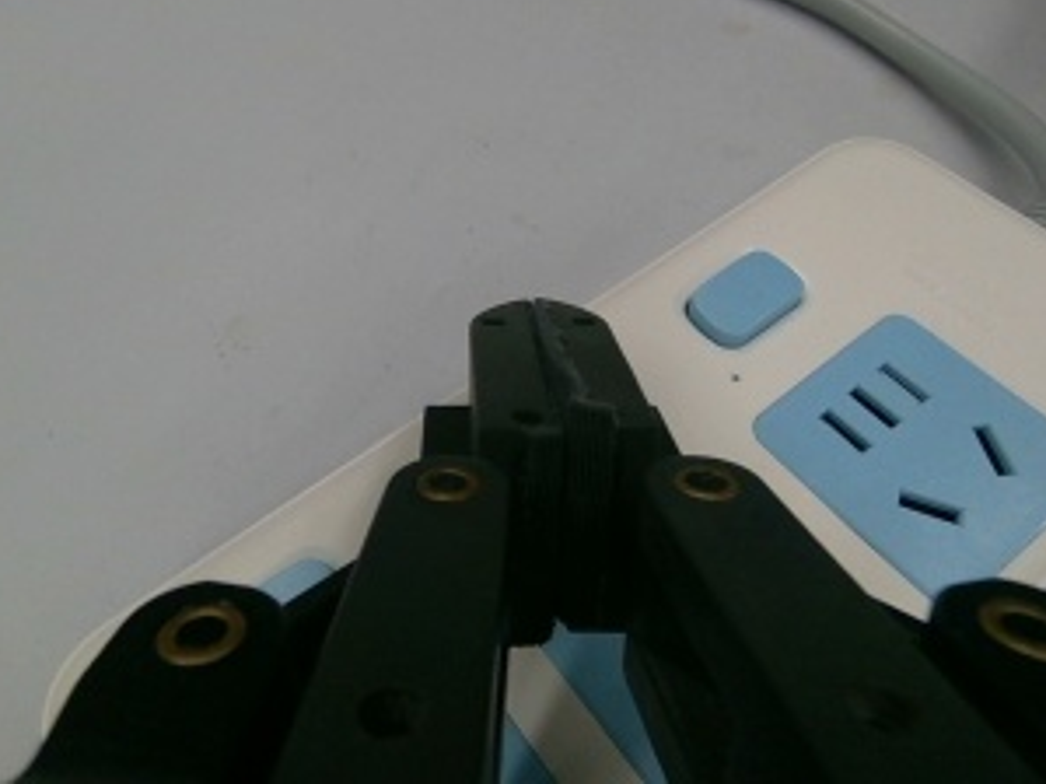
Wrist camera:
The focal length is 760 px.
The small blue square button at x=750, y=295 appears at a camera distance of 116 mm.
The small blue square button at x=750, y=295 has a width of 11 mm.
